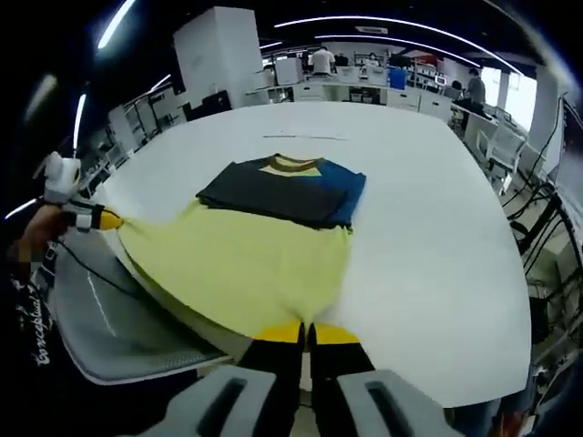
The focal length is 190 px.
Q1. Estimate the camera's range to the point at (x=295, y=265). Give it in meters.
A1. Somewhere near 0.244m.

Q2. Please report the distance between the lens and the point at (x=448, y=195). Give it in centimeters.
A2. Estimated at 31.3cm.

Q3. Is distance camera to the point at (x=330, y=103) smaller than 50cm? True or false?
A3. false

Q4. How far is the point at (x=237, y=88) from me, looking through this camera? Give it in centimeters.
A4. It's roughly 212.9cm from the lens.

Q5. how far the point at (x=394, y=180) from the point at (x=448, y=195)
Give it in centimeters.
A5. I'd say 12.6cm.

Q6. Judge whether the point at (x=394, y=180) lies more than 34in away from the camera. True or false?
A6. false

